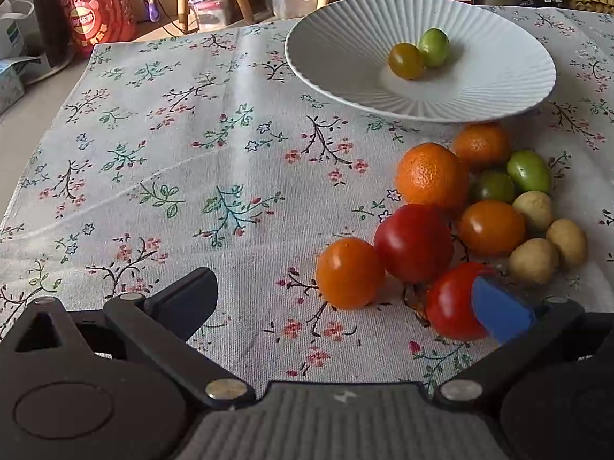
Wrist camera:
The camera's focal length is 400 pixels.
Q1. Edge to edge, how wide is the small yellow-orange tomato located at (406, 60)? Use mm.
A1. Approximately 28 millimeters

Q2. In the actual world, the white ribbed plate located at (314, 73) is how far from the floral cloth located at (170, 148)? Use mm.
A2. Approximately 116 millimeters

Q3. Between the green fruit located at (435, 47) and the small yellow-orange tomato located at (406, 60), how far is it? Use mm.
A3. Approximately 33 millimeters

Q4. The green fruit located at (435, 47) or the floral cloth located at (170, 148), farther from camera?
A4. The green fruit

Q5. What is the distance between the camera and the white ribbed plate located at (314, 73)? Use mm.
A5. Approximately 269 millimeters

